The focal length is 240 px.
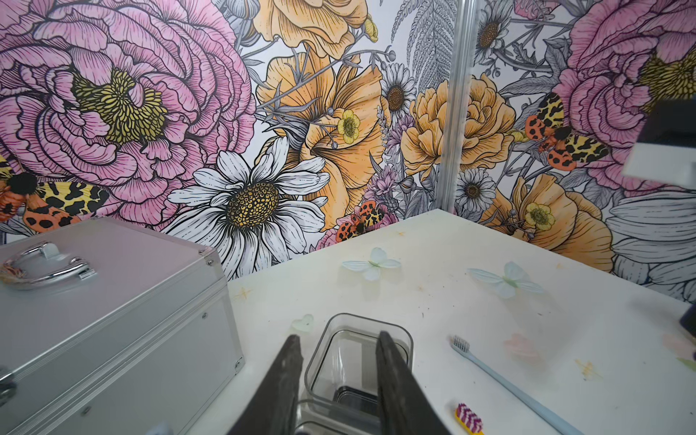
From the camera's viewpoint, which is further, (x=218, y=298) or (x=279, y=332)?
(x=279, y=332)

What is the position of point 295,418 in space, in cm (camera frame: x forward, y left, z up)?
(9.0, 1.7, -7.2)

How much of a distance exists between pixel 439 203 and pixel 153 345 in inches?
29.78

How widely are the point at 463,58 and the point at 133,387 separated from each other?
82.7 cm

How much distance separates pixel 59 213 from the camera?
334mm

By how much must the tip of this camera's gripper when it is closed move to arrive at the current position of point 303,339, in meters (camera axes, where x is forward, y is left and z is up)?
(0.251, 0.053, -0.120)

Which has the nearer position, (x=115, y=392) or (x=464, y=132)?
(x=115, y=392)

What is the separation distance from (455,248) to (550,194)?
0.246 m

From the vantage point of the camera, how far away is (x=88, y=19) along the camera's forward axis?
0.304 m

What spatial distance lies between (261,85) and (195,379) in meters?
0.405

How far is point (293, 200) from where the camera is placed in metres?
0.516

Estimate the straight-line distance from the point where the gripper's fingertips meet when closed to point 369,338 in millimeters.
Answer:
149

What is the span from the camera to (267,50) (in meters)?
0.417

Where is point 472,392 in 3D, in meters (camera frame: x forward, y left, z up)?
(0.273, -0.148, -0.191)

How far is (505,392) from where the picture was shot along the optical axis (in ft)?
0.893

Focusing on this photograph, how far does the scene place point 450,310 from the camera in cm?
38.6

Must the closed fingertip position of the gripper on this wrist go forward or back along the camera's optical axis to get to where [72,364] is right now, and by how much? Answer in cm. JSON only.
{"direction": "forward", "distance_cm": 6.8}

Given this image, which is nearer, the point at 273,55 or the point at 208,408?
the point at 208,408

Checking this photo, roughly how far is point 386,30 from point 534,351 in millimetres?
591

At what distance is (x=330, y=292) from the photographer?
1.423 feet

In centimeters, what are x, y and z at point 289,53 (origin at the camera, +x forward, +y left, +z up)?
(43.5, 9.1, 26.1)

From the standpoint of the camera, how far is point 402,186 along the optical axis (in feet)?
2.231

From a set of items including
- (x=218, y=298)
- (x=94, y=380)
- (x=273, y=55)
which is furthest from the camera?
(x=273, y=55)

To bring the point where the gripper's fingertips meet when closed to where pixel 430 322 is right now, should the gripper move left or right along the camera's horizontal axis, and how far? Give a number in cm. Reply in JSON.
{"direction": "right", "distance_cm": 13.5}

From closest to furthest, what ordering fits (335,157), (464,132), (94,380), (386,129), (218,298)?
(94,380)
(218,298)
(335,157)
(386,129)
(464,132)

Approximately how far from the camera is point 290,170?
0.493 metres

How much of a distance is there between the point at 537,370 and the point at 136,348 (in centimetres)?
42.0
